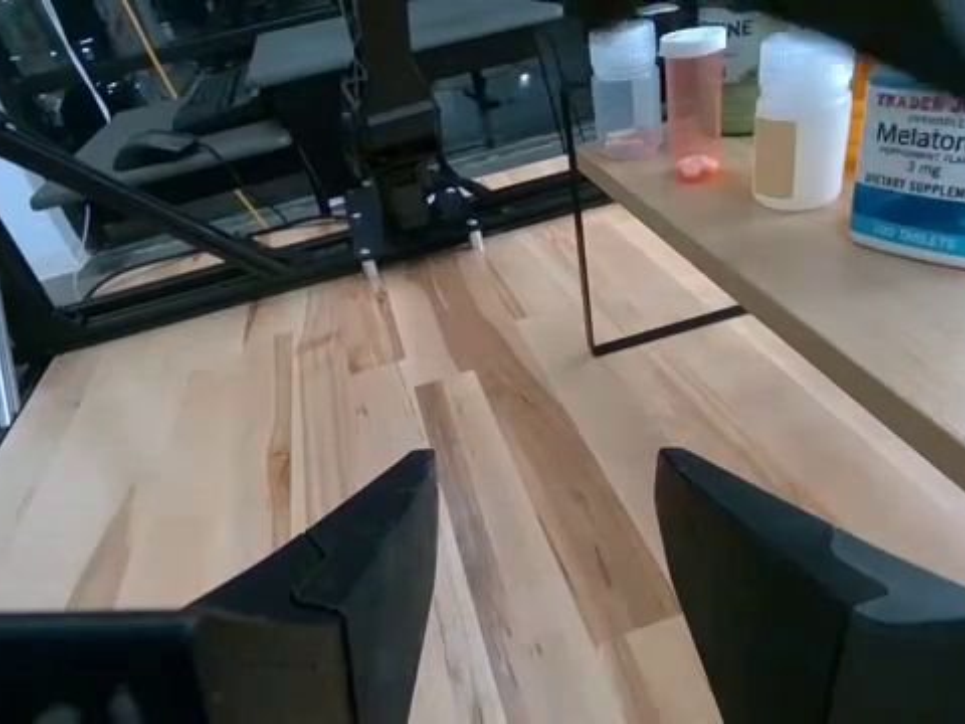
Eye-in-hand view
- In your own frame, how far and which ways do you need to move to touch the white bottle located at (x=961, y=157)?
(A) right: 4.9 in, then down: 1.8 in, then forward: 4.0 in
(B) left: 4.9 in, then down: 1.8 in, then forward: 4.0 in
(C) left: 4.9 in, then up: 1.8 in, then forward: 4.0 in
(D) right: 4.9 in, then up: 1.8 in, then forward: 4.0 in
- D
